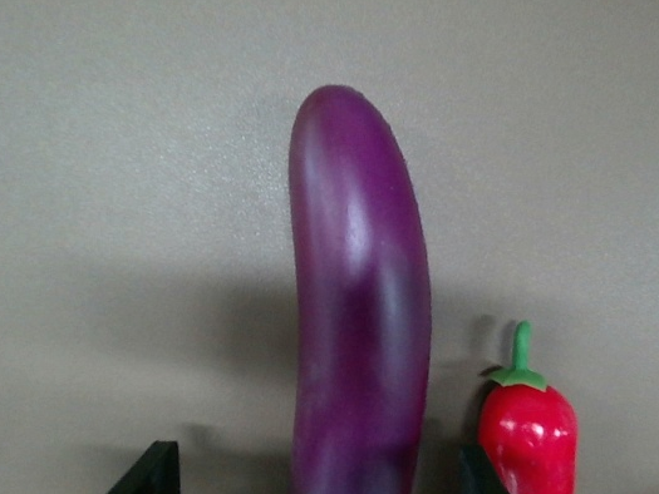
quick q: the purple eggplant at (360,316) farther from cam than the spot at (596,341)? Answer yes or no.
No.
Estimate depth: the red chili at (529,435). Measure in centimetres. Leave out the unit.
15.4
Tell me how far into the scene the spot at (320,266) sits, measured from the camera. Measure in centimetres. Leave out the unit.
14.0
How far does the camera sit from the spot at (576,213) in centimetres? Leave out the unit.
17.5
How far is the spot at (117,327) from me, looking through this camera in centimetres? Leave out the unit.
16.7
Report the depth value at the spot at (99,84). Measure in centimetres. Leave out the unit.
16.7
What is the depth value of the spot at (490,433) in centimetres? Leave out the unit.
16.0
